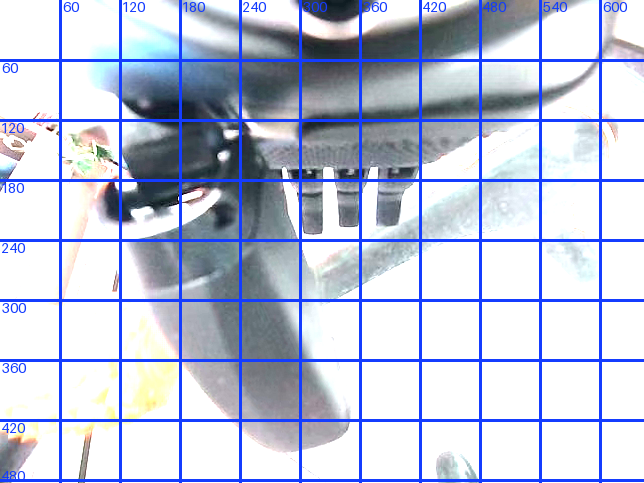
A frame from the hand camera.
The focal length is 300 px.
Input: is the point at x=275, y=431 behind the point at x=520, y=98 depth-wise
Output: yes
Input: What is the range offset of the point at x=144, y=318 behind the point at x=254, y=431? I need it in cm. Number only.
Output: 5.8
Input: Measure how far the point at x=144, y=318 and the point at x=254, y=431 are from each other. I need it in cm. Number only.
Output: 8.4
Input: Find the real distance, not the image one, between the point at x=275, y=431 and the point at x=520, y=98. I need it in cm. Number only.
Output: 8.2
